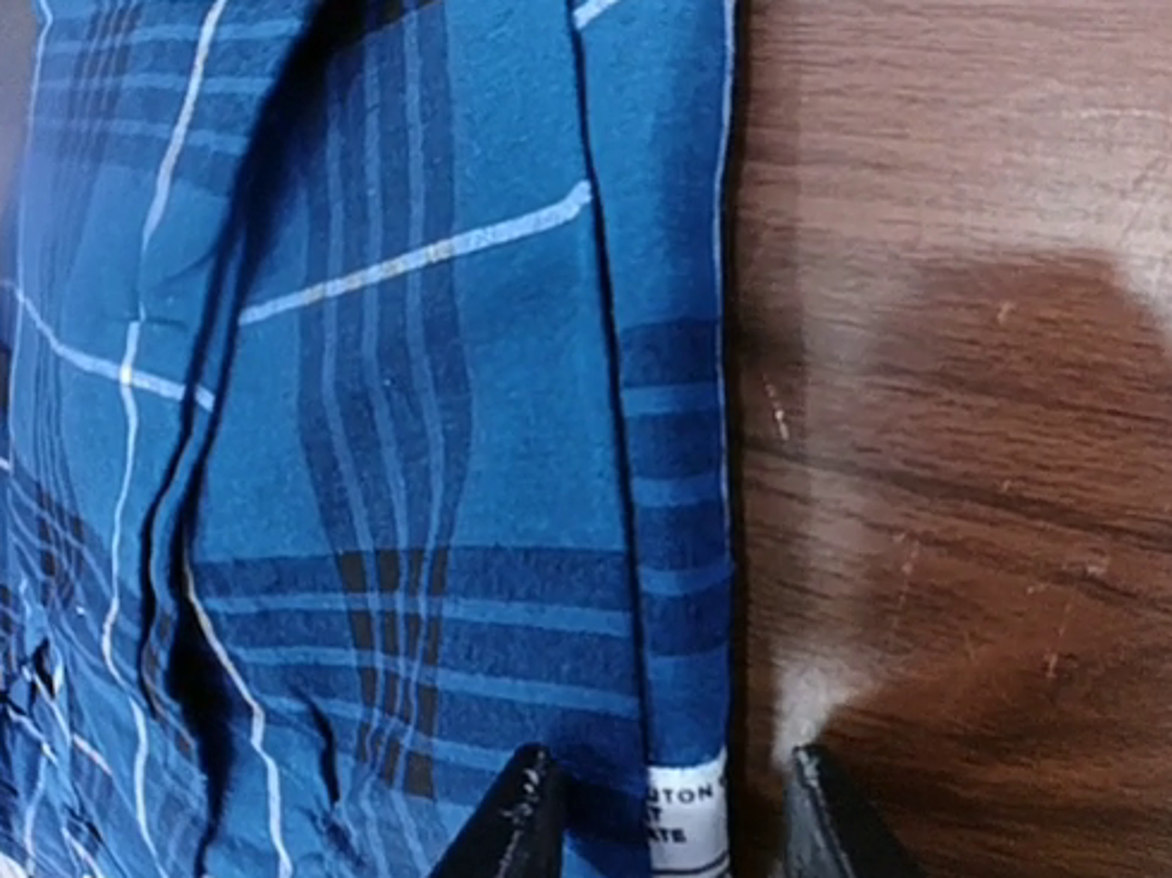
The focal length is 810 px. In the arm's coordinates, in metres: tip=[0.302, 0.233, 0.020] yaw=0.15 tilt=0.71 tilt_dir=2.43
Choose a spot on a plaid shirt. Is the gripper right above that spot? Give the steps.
Plaid shirt: pixel (357, 453)
Going straight down, the gripper lands at: (672, 789)
Offset right in the picture ~ -0.052 m
Offset up in the picture ~ 0.043 m
Picture right, in the arm's axes = (cos(yaw), sin(yaw)) = (cos(0.15), sin(0.15)) = (0.989, 0.149)
Picture up, in the arm's axes = (-sin(yaw), cos(yaw)) = (-0.149, 0.989)
Move = offset right * picture right + offset up * picture up = -0.052 * (0.989, 0.149) + 0.043 * (-0.149, 0.989) = (-0.058, 0.035) m
New position = tip + move = (0.302, 0.233) + (-0.058, 0.035) = (0.244, 0.268) m
Distance to move = sqrt((-0.058)**2 + 0.035**2) = 0.068 m
Lined up (within 0.02 m)? 0.068 >= 0.02, so no
